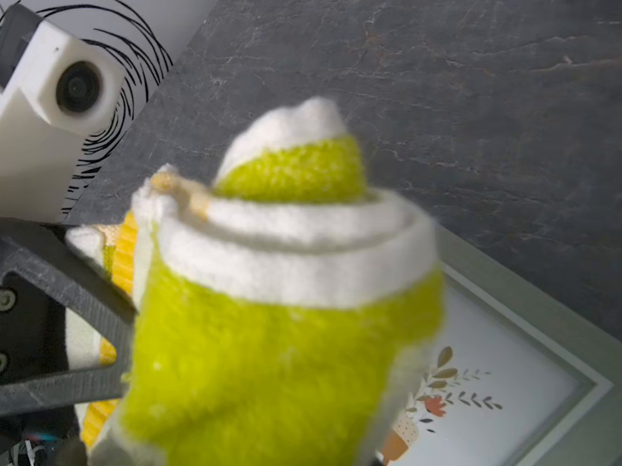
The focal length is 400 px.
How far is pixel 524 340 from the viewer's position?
10.39 inches

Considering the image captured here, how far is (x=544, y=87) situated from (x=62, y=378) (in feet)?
1.13

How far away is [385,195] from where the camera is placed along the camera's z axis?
76 millimetres

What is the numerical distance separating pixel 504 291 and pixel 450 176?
0.09 m

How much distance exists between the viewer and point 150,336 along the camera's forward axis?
0.225ft

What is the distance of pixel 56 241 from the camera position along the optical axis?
0.382 ft

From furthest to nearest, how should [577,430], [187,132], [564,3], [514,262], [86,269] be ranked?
[187,132], [564,3], [514,262], [577,430], [86,269]

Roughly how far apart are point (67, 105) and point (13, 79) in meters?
0.02

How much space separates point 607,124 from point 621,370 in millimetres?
141

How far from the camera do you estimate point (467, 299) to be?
0.28 metres

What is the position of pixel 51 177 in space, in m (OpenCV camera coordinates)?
(-0.092, -0.019, 0.123)

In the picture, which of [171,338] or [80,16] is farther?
[80,16]

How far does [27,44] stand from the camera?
11.2 centimetres

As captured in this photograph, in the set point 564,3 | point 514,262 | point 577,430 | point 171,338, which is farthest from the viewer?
point 564,3

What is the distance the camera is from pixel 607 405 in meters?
0.24

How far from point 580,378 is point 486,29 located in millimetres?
247

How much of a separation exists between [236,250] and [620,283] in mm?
266

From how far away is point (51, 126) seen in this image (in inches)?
4.62

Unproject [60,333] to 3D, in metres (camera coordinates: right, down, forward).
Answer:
(-0.084, 0.032, 0.118)

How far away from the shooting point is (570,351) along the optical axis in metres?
0.26

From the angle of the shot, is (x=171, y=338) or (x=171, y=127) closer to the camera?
(x=171, y=338)

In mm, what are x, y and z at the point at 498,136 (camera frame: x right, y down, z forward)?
(127, -64, 321)
